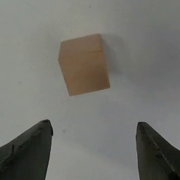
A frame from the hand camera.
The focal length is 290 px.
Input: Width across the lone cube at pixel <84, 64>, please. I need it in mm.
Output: That'd be about 31 millimetres.
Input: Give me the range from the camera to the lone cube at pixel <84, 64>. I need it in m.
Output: Estimated at 0.190 metres.
